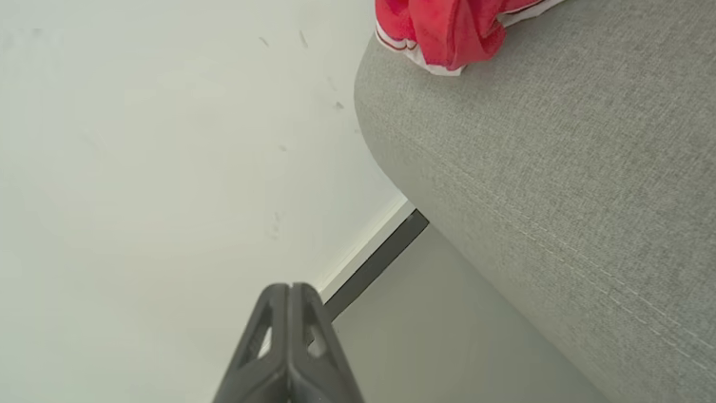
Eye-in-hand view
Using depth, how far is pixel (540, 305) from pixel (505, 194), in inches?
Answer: Best guess: 2.6 inches.
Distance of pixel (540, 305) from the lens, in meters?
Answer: I'd say 0.263 meters.
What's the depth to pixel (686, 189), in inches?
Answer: Pixel (686, 189) sits about 7.3 inches away.
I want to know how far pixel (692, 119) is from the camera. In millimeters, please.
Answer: Roughly 193 millimeters from the viewpoint.
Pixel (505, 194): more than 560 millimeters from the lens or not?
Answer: no
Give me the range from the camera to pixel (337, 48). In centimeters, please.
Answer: Maybe 62.4 centimeters.
